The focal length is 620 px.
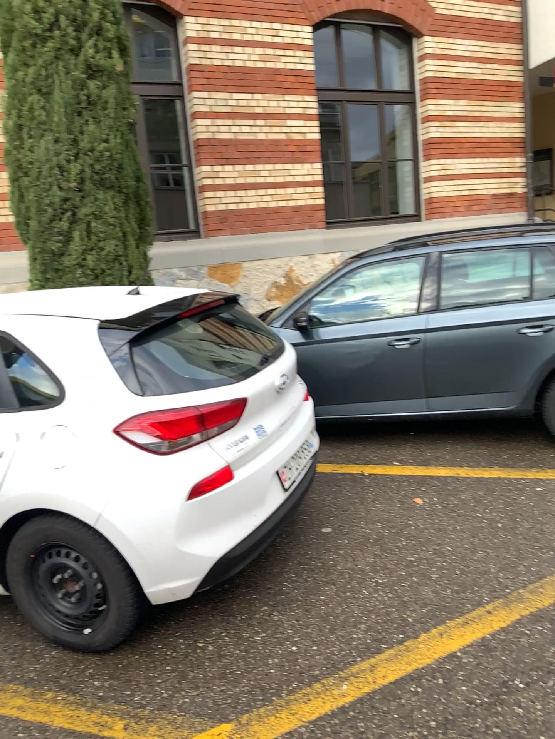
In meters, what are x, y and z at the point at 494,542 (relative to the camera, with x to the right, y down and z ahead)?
(1.09, 0.91, 3.09)

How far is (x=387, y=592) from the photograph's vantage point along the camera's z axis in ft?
9.04

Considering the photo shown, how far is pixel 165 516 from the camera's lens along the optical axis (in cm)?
234

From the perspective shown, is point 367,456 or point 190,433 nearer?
point 190,433

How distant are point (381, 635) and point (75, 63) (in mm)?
4302

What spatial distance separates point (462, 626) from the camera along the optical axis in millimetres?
2465

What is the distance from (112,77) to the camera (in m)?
4.59

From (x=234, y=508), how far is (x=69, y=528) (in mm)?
666

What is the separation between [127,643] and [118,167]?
3498 mm

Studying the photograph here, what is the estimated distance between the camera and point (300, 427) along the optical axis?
3.10 meters

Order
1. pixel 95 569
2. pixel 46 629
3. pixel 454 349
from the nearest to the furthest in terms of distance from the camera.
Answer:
pixel 95 569 < pixel 46 629 < pixel 454 349

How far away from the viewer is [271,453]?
8.99ft

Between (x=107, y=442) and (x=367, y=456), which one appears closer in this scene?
(x=107, y=442)

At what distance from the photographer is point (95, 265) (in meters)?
4.79

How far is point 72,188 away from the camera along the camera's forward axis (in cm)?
463

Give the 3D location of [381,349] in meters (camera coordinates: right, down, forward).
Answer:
(0.73, -0.08, 4.25)

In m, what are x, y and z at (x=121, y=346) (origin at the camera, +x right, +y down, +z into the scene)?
(-0.65, -0.06, 2.58)

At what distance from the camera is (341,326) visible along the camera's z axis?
15.7ft

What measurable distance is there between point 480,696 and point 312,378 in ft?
8.46

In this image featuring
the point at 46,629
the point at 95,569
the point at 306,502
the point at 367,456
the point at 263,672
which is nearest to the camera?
the point at 263,672

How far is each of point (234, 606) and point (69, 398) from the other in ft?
3.87

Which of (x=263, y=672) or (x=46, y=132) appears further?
(x=46, y=132)

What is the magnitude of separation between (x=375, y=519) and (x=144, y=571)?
152 centimetres
